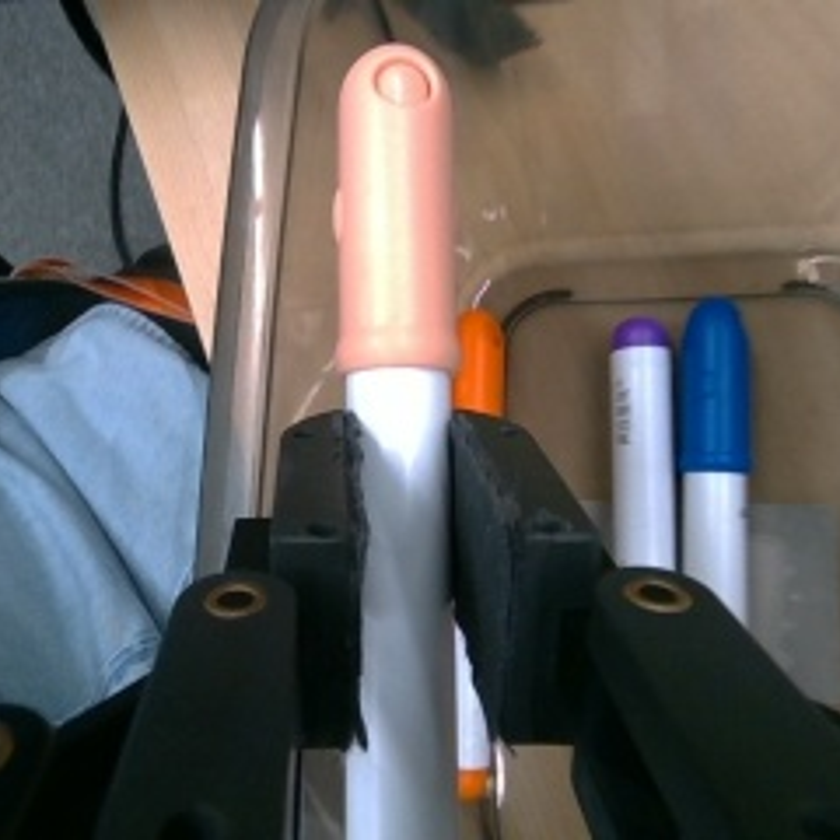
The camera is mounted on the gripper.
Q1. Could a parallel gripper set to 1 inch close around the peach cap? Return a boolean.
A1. True

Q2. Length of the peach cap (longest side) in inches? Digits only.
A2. 1.6

